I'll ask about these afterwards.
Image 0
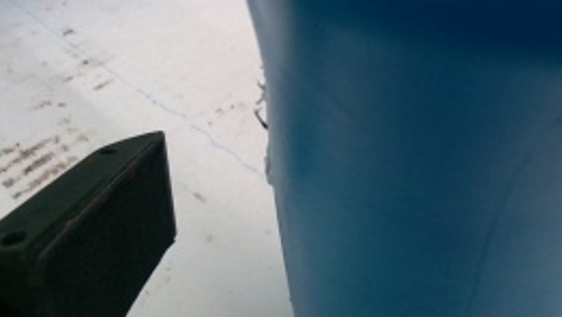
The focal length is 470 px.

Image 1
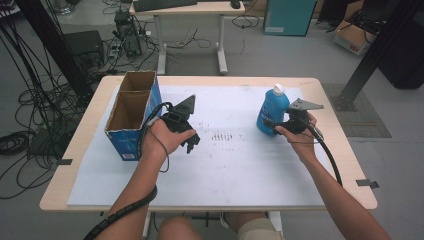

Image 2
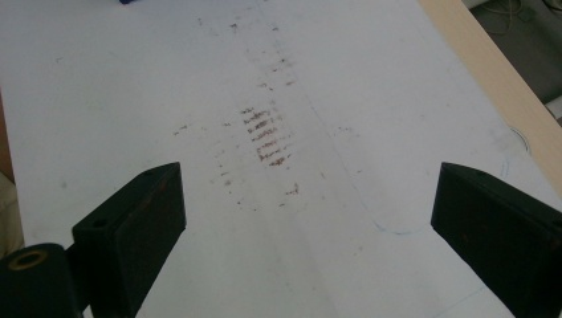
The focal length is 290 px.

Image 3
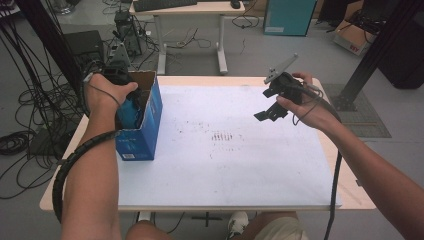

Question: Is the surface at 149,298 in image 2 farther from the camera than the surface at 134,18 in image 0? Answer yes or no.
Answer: no

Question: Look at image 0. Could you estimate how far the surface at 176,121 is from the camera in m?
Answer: 0.25 metres

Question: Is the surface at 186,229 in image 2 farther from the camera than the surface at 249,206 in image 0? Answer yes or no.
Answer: yes

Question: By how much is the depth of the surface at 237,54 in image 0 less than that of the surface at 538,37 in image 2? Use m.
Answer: 1.08 metres

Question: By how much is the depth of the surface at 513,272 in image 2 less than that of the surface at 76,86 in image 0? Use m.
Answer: 0.21 metres

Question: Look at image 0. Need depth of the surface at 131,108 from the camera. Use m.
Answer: 0.26 metres

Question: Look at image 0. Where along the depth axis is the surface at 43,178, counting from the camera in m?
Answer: 0.23 metres

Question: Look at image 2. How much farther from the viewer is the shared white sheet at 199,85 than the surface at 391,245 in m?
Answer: 0.04 metres

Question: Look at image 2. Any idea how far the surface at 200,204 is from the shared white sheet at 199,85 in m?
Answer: 0.13 metres

